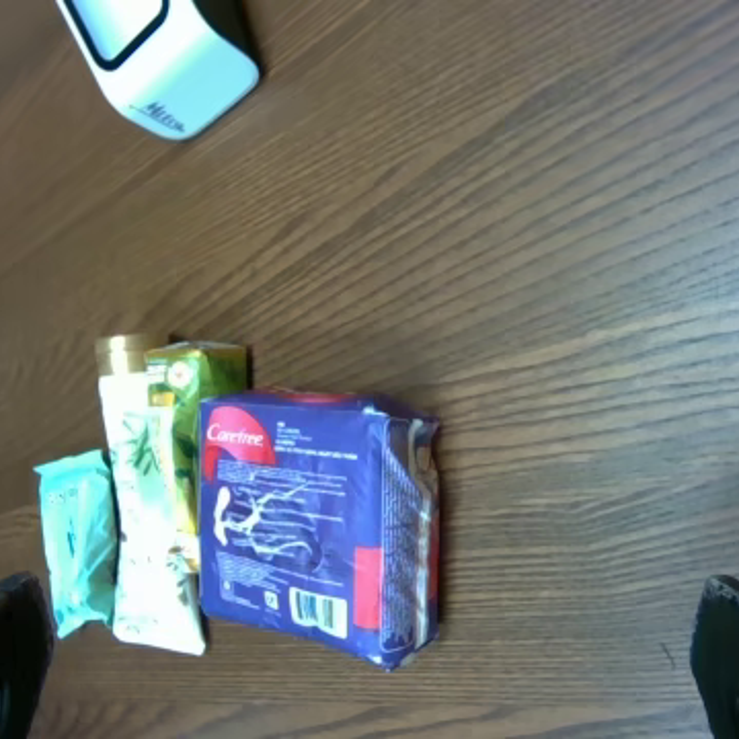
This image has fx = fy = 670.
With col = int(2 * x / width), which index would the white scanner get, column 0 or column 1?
column 0

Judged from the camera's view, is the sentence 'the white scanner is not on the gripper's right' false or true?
true

